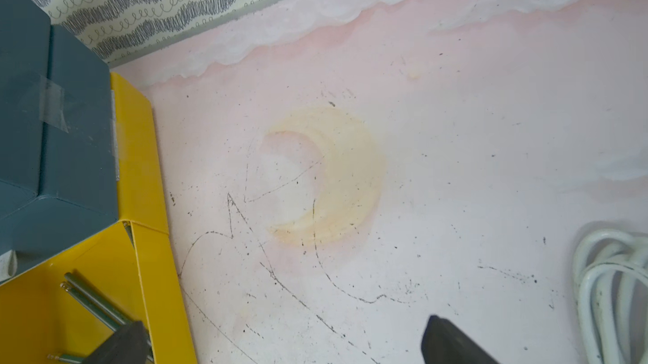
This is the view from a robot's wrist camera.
**Question:** Euclidean distance, fingertips → the yellow lowest drawer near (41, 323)?
**Answer:** 41 centimetres

